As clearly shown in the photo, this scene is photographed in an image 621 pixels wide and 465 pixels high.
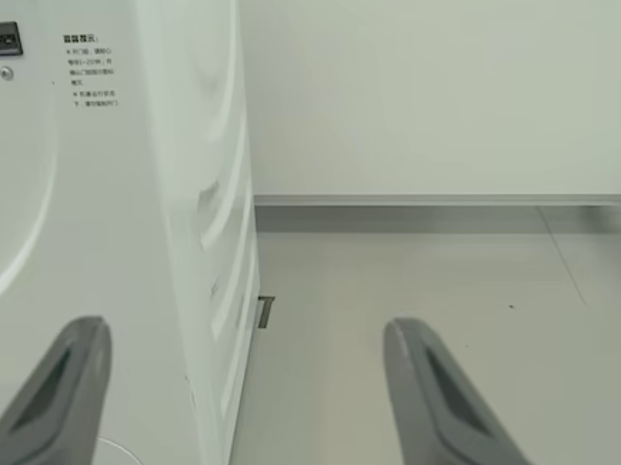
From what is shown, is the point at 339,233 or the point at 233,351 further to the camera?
the point at 339,233

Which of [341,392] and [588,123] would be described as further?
[588,123]

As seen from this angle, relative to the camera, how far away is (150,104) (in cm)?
43.6

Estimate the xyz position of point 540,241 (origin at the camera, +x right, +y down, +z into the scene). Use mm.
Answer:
(352, 18, 1152)

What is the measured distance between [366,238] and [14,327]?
744 millimetres

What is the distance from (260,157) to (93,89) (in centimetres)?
68.0

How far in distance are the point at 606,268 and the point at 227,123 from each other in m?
0.635

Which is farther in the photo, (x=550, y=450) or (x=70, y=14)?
(x=550, y=450)

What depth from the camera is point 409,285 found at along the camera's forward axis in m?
1.036

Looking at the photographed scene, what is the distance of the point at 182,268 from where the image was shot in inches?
19.70

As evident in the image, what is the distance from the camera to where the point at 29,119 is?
0.452m

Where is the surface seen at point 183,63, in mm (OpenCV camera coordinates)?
(-96, -124, 526)

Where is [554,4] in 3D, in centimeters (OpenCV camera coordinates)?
(31.0, -29.2, 100.2)

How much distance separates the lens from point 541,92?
1.048 m

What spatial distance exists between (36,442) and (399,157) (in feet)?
3.408

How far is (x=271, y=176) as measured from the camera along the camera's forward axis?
1118 millimetres

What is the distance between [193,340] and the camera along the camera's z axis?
0.537 meters

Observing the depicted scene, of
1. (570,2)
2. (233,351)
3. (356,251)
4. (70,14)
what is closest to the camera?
(70,14)

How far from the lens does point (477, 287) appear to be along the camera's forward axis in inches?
40.40

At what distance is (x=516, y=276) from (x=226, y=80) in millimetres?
540

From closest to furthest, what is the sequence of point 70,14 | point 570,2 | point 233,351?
point 70,14 < point 233,351 < point 570,2

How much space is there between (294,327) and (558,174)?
46.3 centimetres

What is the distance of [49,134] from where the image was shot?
1.448 feet
